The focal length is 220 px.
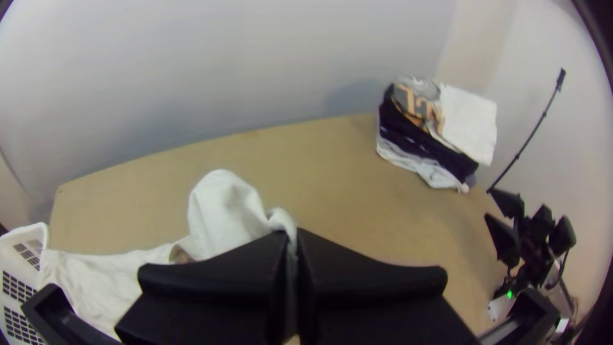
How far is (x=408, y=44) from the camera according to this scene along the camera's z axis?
0.658 metres

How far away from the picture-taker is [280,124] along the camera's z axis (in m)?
0.721

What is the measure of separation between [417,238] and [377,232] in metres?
0.096

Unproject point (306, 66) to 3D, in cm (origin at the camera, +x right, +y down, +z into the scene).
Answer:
(4.7, -32.9, 60.1)

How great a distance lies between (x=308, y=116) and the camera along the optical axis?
0.749 meters

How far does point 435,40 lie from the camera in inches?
26.66

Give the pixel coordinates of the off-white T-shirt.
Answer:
(223, 207)

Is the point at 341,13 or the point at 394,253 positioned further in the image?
the point at 341,13

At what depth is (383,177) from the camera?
48.9 cm

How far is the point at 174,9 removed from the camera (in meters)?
0.334

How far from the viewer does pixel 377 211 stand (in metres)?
0.426

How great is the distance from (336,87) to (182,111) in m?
0.502

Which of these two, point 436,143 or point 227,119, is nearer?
point 436,143

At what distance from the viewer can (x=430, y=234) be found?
1.295 ft

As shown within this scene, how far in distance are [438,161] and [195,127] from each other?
2.232 ft

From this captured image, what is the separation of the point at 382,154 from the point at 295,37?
0.390 metres

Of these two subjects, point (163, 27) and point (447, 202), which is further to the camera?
point (447, 202)

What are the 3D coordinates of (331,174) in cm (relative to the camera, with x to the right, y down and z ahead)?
(8.8, -0.6, 47.8)
